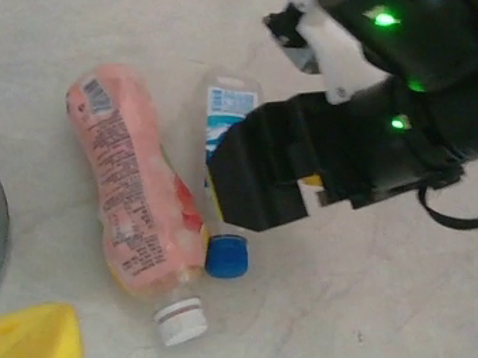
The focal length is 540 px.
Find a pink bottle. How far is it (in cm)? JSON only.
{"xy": [127, 189], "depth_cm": 35.6}
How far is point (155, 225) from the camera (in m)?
0.345
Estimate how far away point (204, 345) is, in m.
0.374
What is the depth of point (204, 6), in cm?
54.9
